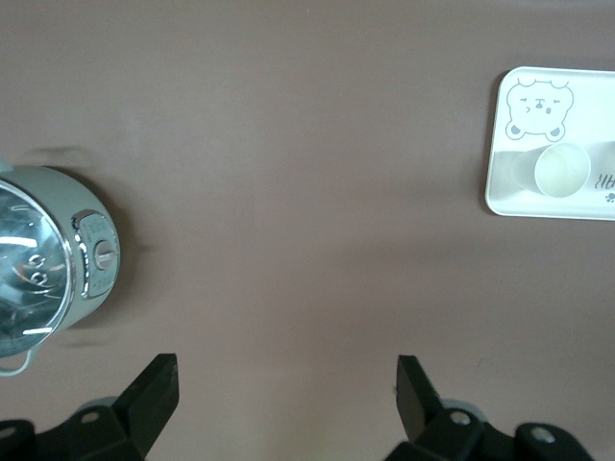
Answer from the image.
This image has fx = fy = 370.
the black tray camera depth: not found
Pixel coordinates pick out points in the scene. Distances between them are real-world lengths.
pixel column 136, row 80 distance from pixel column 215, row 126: 132 mm
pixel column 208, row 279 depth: 605 mm
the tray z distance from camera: 565 mm
